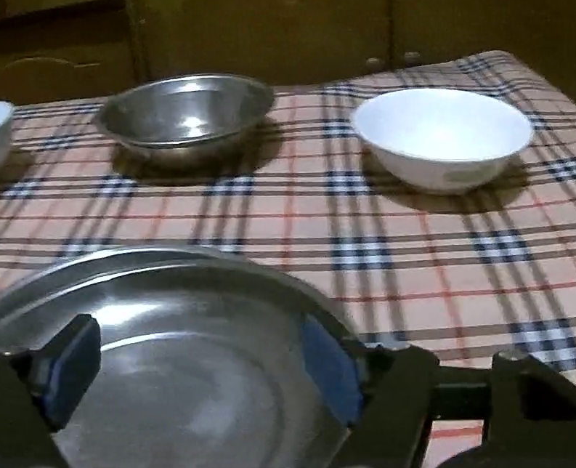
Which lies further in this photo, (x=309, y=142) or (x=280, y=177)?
(x=309, y=142)

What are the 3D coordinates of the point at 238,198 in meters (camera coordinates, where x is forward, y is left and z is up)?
(0.426, 0.039, 0.028)

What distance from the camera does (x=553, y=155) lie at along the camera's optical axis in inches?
17.82

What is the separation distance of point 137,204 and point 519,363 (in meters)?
0.374

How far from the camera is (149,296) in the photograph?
0.988ft

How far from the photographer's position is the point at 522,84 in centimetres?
58.4

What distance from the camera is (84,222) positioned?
1.320 feet

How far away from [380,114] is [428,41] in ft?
1.127

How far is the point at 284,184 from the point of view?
1.450 ft

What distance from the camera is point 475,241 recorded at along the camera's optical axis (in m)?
0.361

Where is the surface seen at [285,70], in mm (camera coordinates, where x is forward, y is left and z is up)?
(764, -1, 235)

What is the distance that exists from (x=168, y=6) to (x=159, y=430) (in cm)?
65.0

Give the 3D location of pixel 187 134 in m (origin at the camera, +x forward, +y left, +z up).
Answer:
(0.512, 0.097, 0.096)

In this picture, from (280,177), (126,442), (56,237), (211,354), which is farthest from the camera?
(280,177)

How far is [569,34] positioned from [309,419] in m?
0.737

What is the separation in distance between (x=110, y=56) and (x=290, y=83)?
279mm

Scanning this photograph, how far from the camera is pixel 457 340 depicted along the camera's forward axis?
0.283 metres

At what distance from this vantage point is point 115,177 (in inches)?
18.21

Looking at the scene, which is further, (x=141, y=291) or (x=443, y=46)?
(x=443, y=46)

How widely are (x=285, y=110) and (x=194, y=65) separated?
0.911 ft

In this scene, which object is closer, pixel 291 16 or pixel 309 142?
pixel 309 142

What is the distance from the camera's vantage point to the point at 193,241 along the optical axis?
1.235 ft

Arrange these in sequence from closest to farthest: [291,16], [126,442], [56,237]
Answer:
[126,442] → [56,237] → [291,16]
